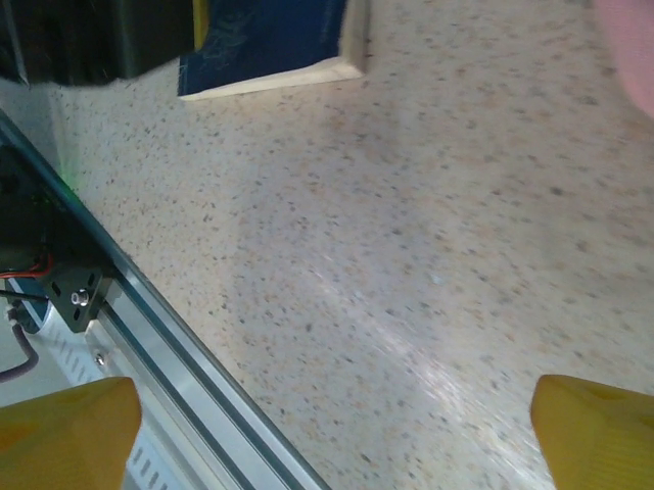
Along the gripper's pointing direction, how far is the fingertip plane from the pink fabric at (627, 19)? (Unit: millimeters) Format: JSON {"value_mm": 106}
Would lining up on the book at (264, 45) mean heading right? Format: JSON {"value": false}
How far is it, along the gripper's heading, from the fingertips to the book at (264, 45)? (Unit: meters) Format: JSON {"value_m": 0.175}
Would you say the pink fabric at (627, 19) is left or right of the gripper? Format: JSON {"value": "right"}
